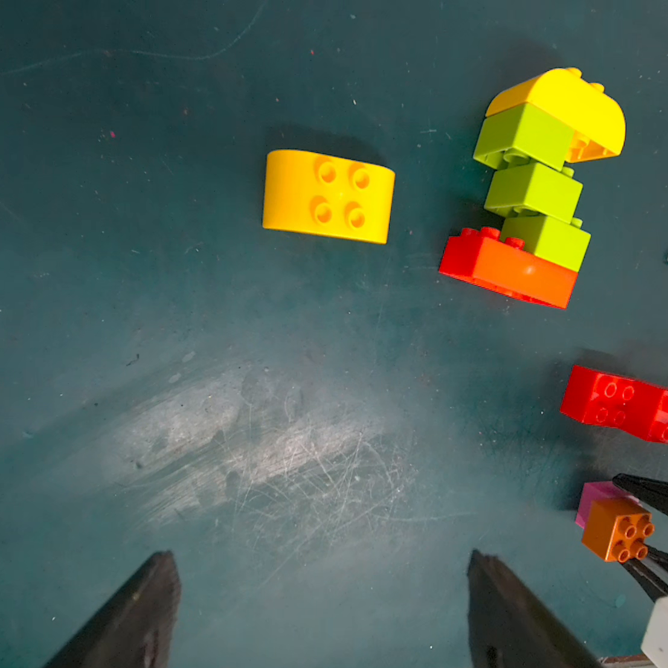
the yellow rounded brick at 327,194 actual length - 0.059 metres
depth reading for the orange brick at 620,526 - 0.261 metres
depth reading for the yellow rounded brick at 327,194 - 0.182 metres
